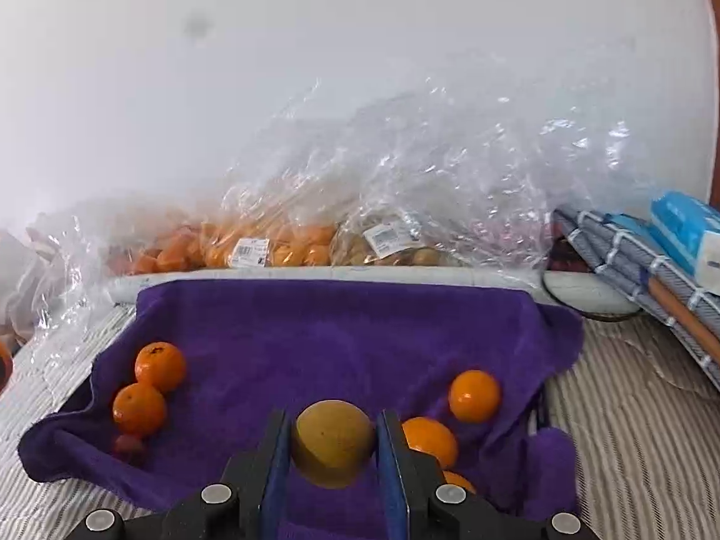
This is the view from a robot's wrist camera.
Exceeds 50mm in width: the yellow-green fruit at (334, 434)? -> no
Say which is more distant from the camera: the small orange at (476, 395) or the yellow-green fruit at (334, 434). -> It's the small orange.
